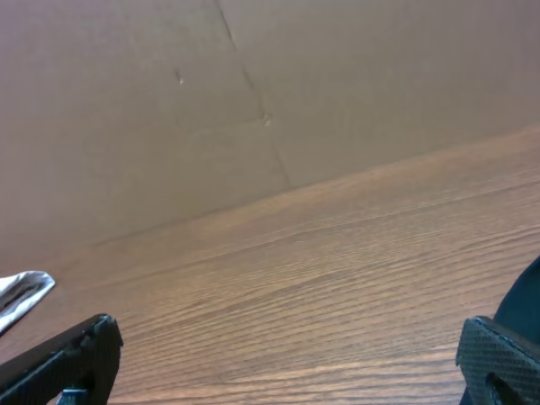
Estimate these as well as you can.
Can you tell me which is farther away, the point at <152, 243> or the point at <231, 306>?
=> The point at <152, 243> lies farther out.
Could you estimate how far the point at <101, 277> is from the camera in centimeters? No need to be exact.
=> 62 centimetres from the camera.
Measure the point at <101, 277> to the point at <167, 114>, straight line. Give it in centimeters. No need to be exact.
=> Somewhere around 29 centimetres.
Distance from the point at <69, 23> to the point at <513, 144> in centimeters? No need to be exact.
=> Approximately 68 centimetres.
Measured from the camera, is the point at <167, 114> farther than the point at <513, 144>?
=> Yes
